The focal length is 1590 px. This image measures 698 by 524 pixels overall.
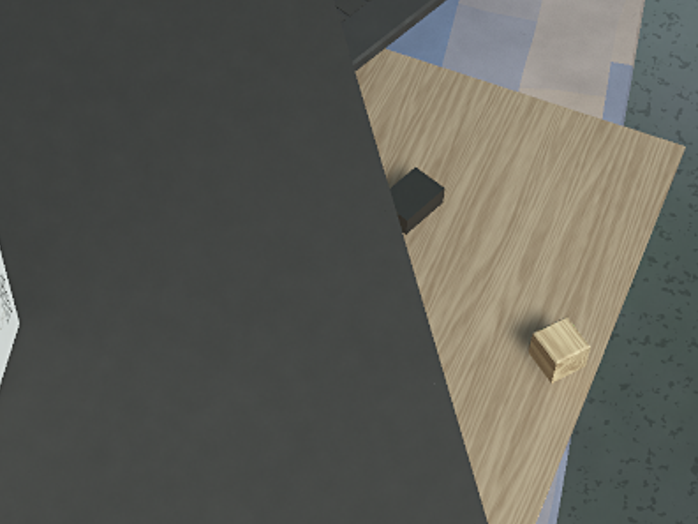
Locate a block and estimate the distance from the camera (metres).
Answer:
(416,198), 0.996 metres

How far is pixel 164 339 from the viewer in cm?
54.3

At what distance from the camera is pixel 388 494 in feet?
1.679

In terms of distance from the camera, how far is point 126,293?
21.78 inches

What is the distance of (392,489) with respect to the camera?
0.513 m

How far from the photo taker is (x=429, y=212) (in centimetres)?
100.6

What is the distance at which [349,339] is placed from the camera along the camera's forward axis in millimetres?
545

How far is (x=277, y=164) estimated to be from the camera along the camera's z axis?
588 mm
